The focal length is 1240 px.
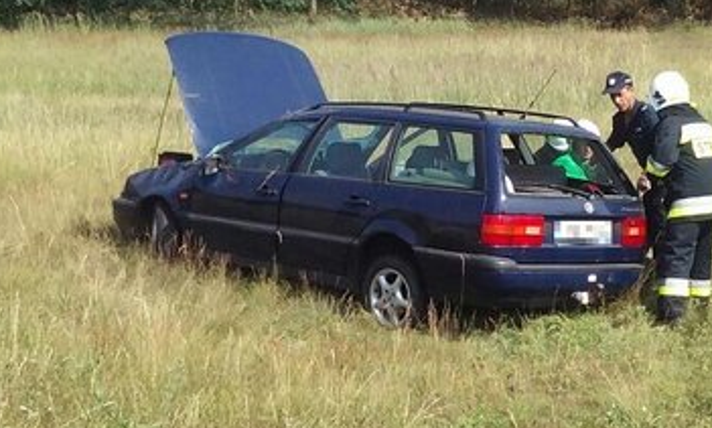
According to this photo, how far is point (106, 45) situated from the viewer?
102 feet

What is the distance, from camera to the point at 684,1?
5544cm

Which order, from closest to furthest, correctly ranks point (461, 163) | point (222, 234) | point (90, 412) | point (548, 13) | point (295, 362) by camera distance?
point (90, 412) < point (295, 362) < point (461, 163) < point (222, 234) < point (548, 13)

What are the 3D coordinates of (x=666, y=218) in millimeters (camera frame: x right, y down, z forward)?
(2157, 26, 8469)

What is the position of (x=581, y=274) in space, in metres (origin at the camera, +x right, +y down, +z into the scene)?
(1.48, 0.40, 8.06)

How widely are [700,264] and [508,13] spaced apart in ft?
164

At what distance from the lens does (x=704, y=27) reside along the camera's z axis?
45337 mm

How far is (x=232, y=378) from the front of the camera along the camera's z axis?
6176 millimetres

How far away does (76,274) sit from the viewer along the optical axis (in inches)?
360

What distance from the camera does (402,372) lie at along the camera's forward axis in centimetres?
682

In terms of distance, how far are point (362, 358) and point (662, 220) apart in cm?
301

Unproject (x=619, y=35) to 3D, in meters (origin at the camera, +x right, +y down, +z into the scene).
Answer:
(7.63, -5.17, 35.53)

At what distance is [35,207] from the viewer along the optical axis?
11908 millimetres

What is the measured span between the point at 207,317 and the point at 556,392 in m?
2.32

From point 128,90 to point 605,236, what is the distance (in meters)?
15.4

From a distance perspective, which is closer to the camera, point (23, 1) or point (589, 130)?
point (589, 130)

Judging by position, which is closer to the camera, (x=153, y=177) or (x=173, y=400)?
(x=173, y=400)

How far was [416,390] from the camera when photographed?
655 centimetres

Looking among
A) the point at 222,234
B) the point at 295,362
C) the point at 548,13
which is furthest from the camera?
the point at 548,13

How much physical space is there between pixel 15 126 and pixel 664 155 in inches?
424

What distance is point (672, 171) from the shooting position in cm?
846

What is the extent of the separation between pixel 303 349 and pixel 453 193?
5.10 ft

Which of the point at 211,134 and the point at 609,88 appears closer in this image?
the point at 609,88
